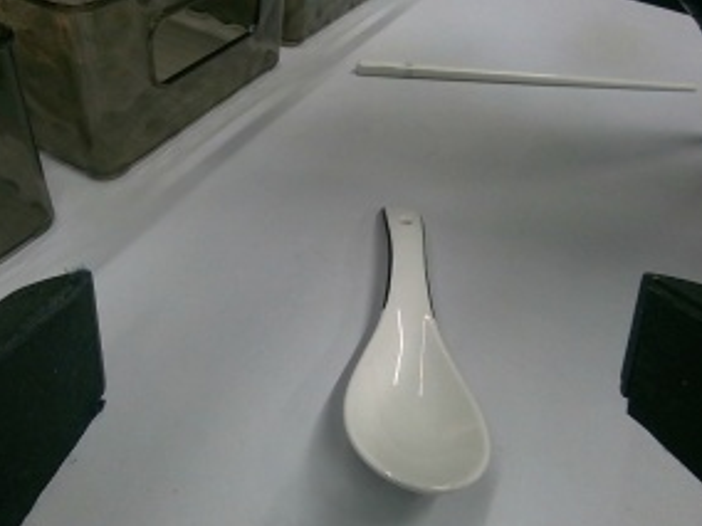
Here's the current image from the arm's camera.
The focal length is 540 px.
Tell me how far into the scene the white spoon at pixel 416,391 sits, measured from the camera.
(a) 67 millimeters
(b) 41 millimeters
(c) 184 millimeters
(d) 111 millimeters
c

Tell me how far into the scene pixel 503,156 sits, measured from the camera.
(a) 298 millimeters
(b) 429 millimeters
a

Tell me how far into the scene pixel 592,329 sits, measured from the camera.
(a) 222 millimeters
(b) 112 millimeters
a

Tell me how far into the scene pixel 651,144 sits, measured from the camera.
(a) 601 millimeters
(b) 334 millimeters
b

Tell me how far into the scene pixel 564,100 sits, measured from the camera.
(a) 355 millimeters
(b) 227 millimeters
a

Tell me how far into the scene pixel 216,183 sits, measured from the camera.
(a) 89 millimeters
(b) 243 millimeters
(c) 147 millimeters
b

